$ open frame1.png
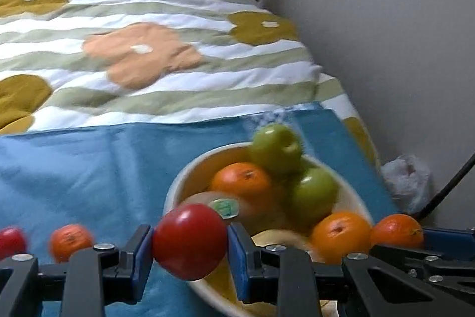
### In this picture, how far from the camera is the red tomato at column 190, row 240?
140 mm.

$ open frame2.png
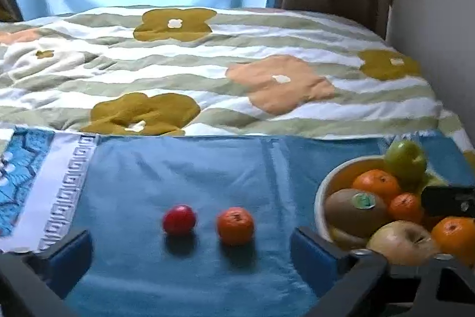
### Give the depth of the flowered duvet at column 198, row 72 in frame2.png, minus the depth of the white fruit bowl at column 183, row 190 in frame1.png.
647 mm.

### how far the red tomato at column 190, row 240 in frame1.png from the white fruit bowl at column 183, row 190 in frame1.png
192 mm.

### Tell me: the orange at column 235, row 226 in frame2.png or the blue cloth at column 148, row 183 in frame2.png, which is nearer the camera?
The orange.

